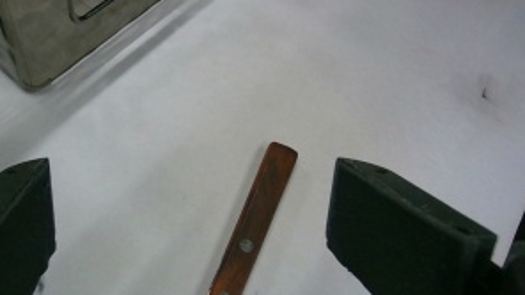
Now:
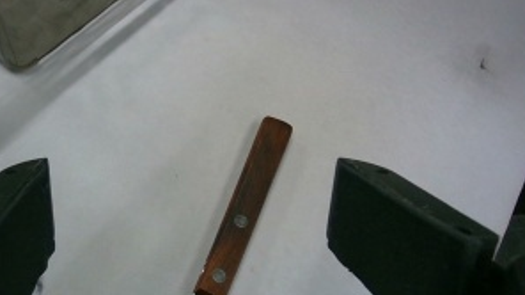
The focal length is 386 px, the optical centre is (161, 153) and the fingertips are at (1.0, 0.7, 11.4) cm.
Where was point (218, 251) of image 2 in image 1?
[223, 275]
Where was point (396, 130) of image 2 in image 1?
[399, 158]
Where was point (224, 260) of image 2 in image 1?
[229, 284]
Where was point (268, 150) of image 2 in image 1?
[274, 175]
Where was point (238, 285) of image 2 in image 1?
out of view
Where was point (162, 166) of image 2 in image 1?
[170, 188]
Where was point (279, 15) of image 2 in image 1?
[286, 41]
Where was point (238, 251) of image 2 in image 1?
[243, 275]
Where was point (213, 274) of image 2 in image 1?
out of view
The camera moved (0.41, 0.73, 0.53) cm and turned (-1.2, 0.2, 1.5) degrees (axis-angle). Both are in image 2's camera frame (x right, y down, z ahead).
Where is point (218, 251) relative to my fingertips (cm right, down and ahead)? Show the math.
Match in image 1: (223, 275)
Lens distortion: small
Without the rotation = (223, 275) rotated by (1.2, -0.2, -1.5) degrees = (224, 264)
Parallax in y = 264 − 251 = 13 px
Pixels from centre = 264 − 153 = 111 px
Depth = (focal length × move down − pixels from centre × move ahead) / parallax = (386 × 0.73 − 111 × 0.53) / 13 = (281.78 − 58.83) / 13 = 222.95 / 13 = 17.1 cm
Right of the camera = (x − centre x) × depth / focal length = (218 − 161) × 17.1 / 386 = 2.5 cm
Down from the camera = (y − centre y) × depth / focal length = (251 − 153) × 17.1 / 386 = 4.3 cm
Offset = (right, down, depth) − fingertips = (2.5, 4.3, 17.1) − (1.0, 0.7, 11.4) = (1.5, 3.6, 5.7) cm
Is that point where the fingertips would close? no
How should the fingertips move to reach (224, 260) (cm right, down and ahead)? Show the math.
Match in image 1: (229, 284)
Lens distortion: small, but the parallax is too slight for a reliable depth
Estimated depth ≈ 16.6 cm
Right of the camera = (x − centre x) × depth / focal length = (224 − 161) × 16.6 / 386 = 2.7 cm
Down from the camera = (y − centre y) × depth / focal length = (260 − 153) × 16.6 / 386 = 4.6 cm
Offset = (right, down, depth) − fingertips = (2.7, 4.6, 16.6) − (1.0, 0.7, 11.4) = (1.7, 3.9, 5.2) cm
Is that point where the fingertips would close? no
